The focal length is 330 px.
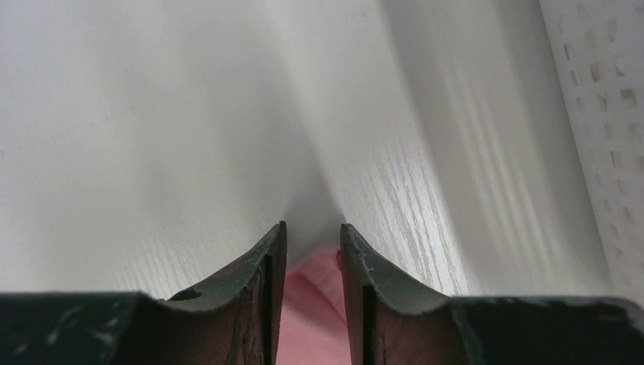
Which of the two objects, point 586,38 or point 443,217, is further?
point 443,217

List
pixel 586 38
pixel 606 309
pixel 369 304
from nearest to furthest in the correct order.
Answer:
1. pixel 606 309
2. pixel 369 304
3. pixel 586 38

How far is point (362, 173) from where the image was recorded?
0.486ft

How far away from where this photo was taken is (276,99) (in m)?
0.14

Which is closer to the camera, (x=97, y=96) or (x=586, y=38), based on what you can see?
(x=586, y=38)

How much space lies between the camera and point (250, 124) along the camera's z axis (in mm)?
146

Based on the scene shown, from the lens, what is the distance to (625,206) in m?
0.12

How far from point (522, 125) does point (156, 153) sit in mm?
165

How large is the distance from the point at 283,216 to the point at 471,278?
0.09 meters

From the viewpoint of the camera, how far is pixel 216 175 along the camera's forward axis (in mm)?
148

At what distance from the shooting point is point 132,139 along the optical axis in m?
0.15

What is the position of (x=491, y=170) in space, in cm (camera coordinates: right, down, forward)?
(7.7, -0.6, 14.8)

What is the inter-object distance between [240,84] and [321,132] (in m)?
0.04

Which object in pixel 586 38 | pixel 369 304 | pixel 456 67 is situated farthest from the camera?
pixel 456 67

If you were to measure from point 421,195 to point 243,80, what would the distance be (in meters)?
0.10

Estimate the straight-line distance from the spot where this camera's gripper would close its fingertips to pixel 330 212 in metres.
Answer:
0.01

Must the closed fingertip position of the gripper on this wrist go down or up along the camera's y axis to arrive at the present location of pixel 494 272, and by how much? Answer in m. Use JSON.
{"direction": "down", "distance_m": 0.020}

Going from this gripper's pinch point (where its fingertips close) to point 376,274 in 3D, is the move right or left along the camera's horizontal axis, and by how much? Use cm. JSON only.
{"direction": "right", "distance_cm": 1.8}

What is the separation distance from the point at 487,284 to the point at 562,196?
0.173ft

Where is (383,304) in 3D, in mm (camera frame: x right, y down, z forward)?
(12, 23, 62)

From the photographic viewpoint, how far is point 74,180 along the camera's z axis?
148 mm

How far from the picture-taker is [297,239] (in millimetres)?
151

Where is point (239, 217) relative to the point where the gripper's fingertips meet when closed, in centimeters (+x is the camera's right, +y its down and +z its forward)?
(-3.4, -0.6, 0.1)

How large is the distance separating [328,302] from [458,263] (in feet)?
0.21

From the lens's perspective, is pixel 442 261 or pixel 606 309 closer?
pixel 606 309

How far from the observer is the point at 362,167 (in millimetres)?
148

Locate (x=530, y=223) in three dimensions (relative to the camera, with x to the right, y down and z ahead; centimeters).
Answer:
(9.6, 1.8, 15.0)
